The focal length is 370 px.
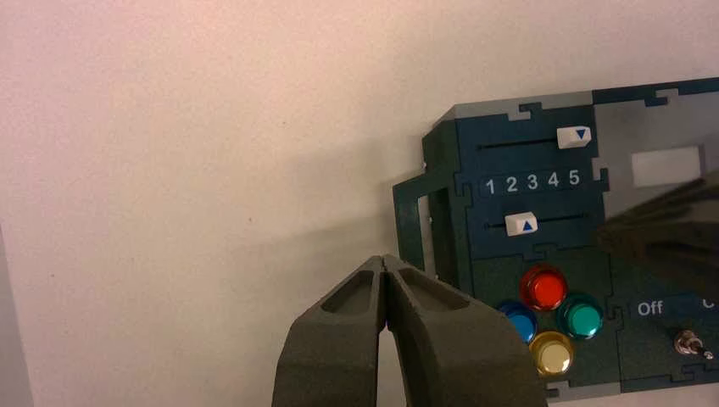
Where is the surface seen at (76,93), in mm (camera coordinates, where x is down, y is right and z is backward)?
(-102, -260, -336)

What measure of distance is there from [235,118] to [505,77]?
0.834 ft

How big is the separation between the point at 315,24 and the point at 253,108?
98mm

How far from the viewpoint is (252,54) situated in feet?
1.106

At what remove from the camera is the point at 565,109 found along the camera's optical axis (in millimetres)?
256

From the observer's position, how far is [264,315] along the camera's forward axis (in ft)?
1.118

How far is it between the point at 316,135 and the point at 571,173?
21.0cm

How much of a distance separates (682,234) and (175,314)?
37.9 cm

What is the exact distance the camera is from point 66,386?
33.9 centimetres

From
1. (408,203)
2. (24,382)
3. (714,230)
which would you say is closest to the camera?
(714,230)

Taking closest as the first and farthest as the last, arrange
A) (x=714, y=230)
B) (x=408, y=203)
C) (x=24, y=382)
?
(x=714, y=230), (x=408, y=203), (x=24, y=382)

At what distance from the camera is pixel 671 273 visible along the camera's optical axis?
0.657 feet

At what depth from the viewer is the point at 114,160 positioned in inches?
13.26

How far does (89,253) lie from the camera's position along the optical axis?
33.7cm

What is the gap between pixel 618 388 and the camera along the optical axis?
10.31 inches

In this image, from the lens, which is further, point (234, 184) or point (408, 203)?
point (234, 184)

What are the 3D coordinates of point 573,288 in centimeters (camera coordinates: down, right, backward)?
(6.0, 15.3, -25.9)

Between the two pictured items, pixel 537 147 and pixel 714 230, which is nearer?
pixel 714 230

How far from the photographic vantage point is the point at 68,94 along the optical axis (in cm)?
33.6

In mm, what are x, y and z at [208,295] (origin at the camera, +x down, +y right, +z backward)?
(85, -139, -340)

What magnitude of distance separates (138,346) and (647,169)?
448 mm

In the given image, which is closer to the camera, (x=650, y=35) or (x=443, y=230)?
(x=443, y=230)

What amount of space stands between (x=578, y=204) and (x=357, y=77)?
0.212 m
